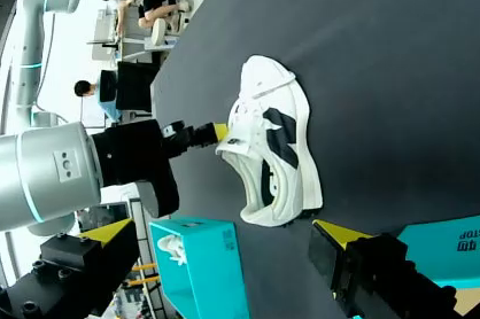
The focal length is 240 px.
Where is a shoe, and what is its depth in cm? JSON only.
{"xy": [265, 144], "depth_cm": 34.1}
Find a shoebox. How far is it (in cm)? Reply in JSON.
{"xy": [204, 287], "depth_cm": 48.8}
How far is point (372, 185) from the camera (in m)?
0.275
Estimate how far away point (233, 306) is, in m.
0.505
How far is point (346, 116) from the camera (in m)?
0.312
